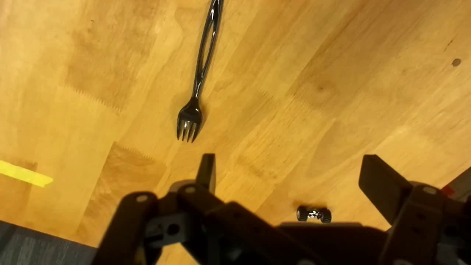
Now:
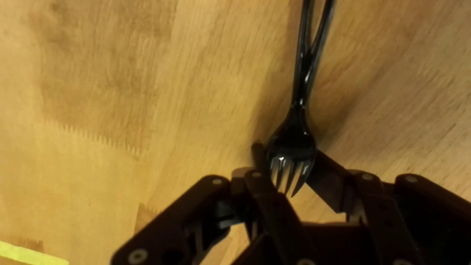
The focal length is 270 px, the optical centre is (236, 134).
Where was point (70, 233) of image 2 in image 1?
[60, 158]
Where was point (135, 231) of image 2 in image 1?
[107, 159]
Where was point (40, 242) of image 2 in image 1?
[35, 163]
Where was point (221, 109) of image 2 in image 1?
[169, 93]
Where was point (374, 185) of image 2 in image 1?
on the gripper
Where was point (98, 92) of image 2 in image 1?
[103, 75]
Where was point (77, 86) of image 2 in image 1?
[91, 70]
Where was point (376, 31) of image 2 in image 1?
[242, 70]
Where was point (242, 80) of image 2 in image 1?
[182, 81]
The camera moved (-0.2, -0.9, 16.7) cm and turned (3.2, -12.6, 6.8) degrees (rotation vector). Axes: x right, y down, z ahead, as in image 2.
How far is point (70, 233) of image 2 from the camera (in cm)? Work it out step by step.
Same point in image 1: (60, 158)
Lens distortion: small
Without the rotation = (60, 158) rotated by (-3.2, 12.6, -6.8) degrees = (138, 185)
Parallax in x = 138 - 70 = 68 px
Pixels from centre = 138 - 236 = -98 px
Depth = (focal length * move right - pixels from centre * move ahead) / parallax = (270 * (-0.2) - (-98) * 16.7) / 68 = (-54 - (-1636.6)) / 68 = 1582.6 / 68 = 23.3 cm
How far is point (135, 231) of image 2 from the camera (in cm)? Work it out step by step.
Same point in image 1: (107, 159)
Lens distortion: small
Without the rotation = (107, 159) rotated by (-3.2, 12.6, -6.8) degrees = (178, 183)
Parallax in y = 183 - 231 = -48 px
Pixels from centre = 183 - 134 = 49 px
Depth = (focal length * move down - pixels from centre * move ahead) / parallax = (270 * (-0.9) - 49 * 16.7) / (-48) = (-243 - 818.3) / (-48) = -1061.3 / (-48) = 22.1 cm
